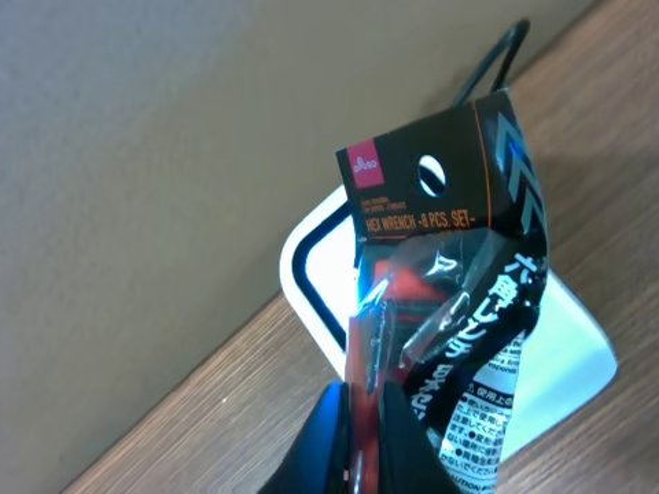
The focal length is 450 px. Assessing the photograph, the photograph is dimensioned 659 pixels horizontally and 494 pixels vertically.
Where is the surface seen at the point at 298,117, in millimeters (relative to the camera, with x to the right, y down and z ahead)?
(-15, -67, 231)

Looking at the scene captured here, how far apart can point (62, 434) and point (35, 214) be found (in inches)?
7.49

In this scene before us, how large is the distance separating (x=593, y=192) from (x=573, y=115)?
0.051 meters

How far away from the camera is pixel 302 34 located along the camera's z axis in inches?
7.97

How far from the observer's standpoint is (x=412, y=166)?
10.3 centimetres

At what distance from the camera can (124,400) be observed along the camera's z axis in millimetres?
322

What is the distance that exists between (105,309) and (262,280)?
9.3 cm

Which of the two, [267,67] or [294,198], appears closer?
[267,67]

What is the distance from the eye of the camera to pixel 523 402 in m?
0.159

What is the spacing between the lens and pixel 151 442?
0.323 meters

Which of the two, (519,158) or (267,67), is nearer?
(519,158)

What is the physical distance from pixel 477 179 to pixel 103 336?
0.255 m

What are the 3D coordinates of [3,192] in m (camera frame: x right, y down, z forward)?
(-0.134, -0.022, 0.194)

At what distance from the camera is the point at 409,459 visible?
62 millimetres

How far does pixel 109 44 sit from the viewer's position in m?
0.173

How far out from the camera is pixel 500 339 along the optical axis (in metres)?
0.092

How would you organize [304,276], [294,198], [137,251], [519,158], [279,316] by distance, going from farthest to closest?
[279,316]
[294,198]
[137,251]
[304,276]
[519,158]

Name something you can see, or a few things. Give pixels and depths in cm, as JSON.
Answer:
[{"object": "white cube-shaped scanner", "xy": [571, 349], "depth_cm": 15.2}]
